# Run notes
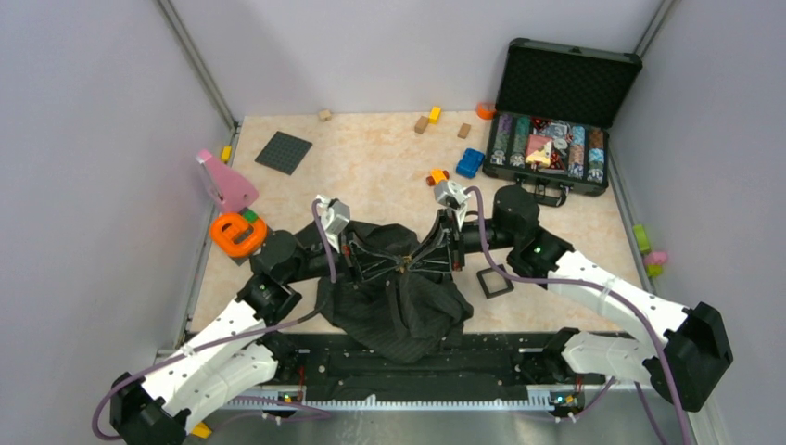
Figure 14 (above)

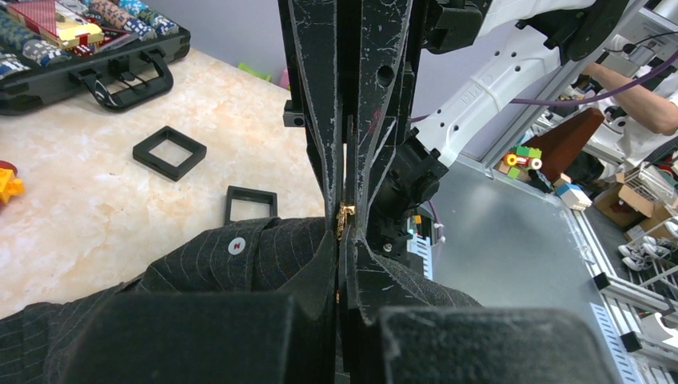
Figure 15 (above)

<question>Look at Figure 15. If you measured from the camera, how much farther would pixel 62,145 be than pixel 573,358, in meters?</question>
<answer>About 0.412 metres</answer>
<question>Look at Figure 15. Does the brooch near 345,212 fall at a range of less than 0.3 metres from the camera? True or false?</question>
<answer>True</answer>
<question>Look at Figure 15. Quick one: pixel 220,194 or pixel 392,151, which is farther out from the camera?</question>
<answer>Pixel 220,194</answer>
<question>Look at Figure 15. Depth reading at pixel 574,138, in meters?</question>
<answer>About 0.846 metres</answer>
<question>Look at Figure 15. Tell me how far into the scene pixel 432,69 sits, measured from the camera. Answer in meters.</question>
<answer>About 0.730 metres</answer>
